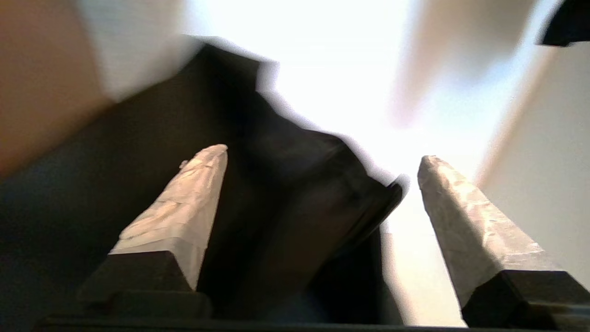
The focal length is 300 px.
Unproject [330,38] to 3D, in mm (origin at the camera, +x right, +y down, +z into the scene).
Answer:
(50, -192, 440)

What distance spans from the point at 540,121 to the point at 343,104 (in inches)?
14.48

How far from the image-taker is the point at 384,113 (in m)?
0.523

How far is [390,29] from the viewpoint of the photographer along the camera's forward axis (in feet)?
1.453

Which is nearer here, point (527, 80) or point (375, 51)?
point (375, 51)

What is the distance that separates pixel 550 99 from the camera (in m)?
0.524

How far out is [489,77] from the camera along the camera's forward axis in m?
0.514

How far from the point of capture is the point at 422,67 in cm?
48.6

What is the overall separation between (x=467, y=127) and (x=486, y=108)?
4.5 centimetres

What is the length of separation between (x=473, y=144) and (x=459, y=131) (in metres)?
0.051

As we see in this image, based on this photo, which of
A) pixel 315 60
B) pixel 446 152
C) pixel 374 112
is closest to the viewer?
pixel 315 60

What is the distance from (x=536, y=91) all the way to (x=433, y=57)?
0.228 meters

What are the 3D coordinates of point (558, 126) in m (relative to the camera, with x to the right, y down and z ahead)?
(0.456, -0.076, 0.517)

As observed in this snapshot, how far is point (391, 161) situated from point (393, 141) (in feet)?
0.141

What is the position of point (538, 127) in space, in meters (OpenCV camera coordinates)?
(0.446, -0.079, 0.548)

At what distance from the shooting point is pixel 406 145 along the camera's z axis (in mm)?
565

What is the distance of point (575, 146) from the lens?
49.9 cm

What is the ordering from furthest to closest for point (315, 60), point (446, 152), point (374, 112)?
point (446, 152)
point (374, 112)
point (315, 60)

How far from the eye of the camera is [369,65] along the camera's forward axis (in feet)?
1.546

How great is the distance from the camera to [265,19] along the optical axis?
1.353 feet

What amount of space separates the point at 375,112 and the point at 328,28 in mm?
164

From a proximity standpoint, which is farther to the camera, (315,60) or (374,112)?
(374,112)
